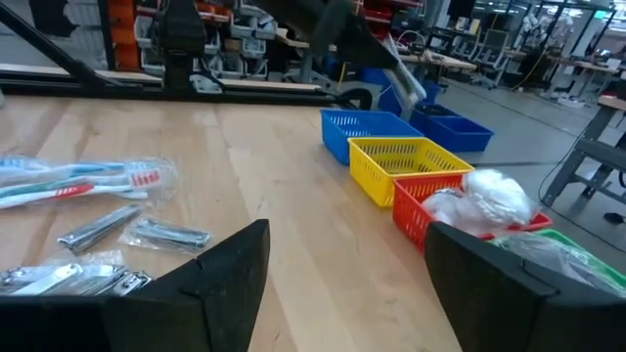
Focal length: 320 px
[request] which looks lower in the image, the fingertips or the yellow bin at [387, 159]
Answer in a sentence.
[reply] In the image, the fingertips appear lower than the yellow bin at [387, 159].
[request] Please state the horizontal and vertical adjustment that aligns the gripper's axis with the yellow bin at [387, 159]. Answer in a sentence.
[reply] It's 4.1 inches right and 3.7 inches down in the gripper's frame.
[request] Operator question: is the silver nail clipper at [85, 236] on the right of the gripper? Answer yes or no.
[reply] no
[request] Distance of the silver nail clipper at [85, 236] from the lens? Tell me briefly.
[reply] Roughly 11.1 inches from the viewpoint.
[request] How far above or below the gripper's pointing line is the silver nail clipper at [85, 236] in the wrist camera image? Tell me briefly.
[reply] Roughly 3.6 inches down.
